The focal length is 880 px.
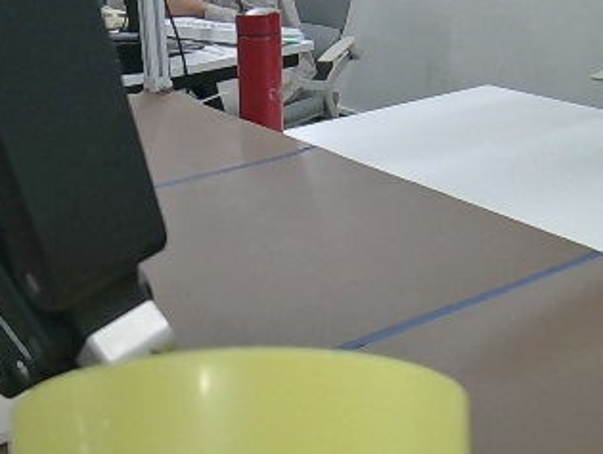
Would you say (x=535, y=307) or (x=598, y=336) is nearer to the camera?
(x=598, y=336)

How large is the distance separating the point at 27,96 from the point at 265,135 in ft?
3.218

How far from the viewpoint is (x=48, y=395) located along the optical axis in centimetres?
13.6

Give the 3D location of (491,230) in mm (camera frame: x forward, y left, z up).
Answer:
(823, -169, -4)

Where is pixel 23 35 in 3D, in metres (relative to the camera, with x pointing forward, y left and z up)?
(0.160, 0.051, 0.035)

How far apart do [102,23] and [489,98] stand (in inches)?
61.59

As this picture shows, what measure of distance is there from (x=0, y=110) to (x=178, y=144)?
964 millimetres

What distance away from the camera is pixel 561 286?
715 millimetres

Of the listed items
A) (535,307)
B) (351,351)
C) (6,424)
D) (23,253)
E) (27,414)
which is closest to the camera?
(27,414)

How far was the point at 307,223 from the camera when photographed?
2.806 ft

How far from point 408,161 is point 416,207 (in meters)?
0.480

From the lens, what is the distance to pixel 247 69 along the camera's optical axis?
50.41 inches

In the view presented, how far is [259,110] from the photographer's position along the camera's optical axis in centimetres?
129.5

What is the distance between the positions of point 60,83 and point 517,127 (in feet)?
4.585

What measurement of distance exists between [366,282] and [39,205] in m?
0.575

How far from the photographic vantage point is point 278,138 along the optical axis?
3.673ft

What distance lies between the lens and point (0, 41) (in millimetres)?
157

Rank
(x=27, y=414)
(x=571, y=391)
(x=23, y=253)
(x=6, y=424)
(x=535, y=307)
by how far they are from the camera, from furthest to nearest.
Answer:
(x=535, y=307)
(x=571, y=391)
(x=6, y=424)
(x=23, y=253)
(x=27, y=414)

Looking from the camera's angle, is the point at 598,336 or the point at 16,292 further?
the point at 598,336

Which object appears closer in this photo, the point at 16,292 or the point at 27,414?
the point at 27,414

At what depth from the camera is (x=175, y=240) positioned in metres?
0.823

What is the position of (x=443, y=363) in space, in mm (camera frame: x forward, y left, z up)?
(609, -95, -93)

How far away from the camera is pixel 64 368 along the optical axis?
0.194m
